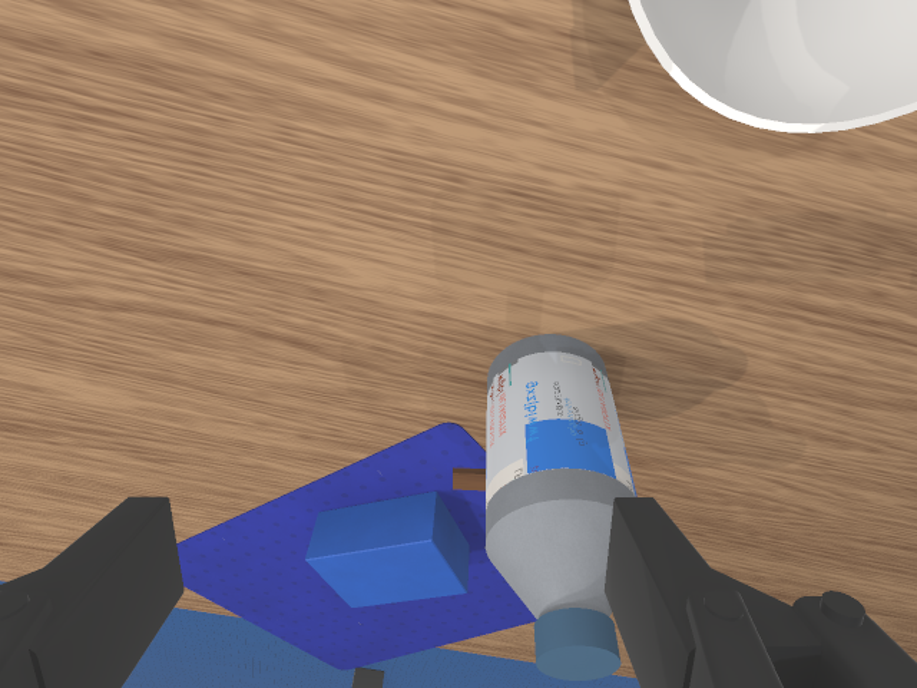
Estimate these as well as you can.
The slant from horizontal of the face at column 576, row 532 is 55 degrees.
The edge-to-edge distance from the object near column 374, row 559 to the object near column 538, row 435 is 0.09 m.
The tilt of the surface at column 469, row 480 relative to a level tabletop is 2 degrees.
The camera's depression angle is 51 degrees.
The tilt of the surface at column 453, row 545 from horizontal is 90 degrees.
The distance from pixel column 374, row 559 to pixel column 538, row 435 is 0.19 m.
